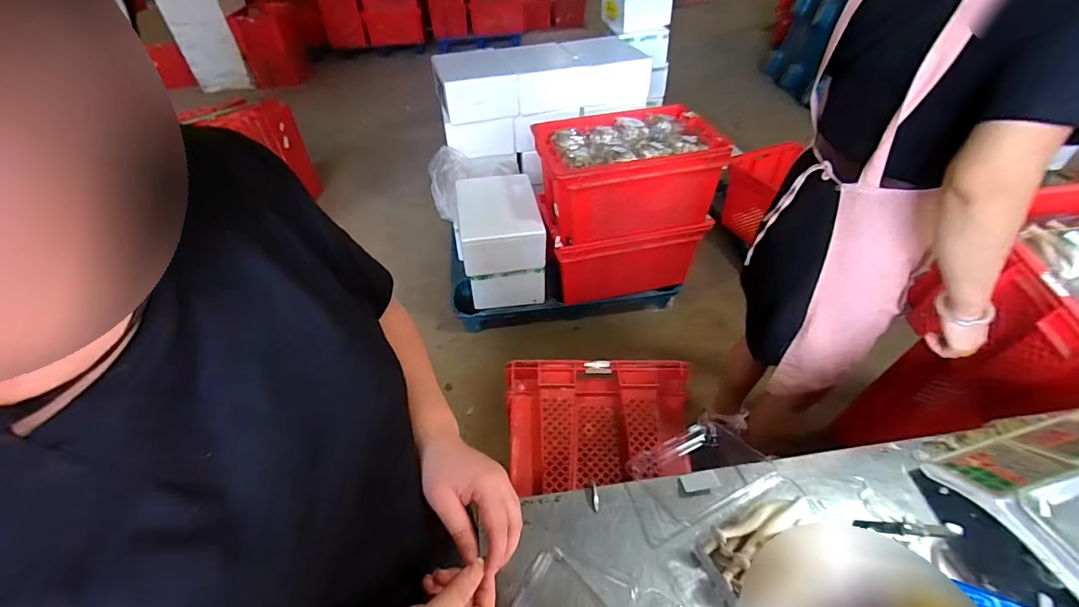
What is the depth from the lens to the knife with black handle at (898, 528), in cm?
60.9
